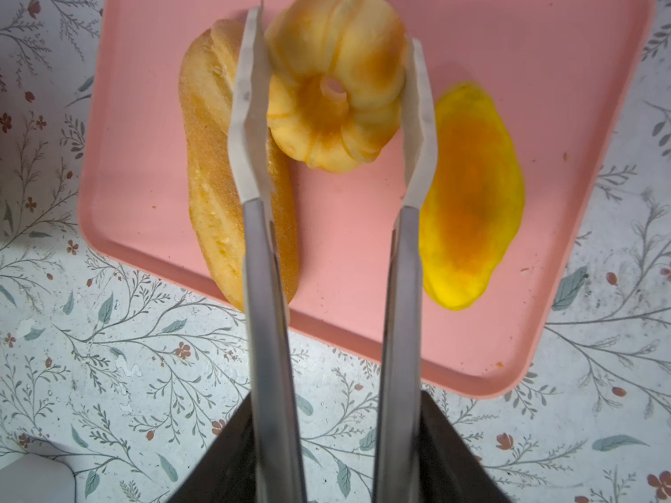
If the centre marker had to be moved to sit on the pink tray at pixel (547, 39), should the marker go left or right?
right
Trimming one side off the image so that the pink tray at pixel (547, 39) stays in, which side goes, the left or right?
left
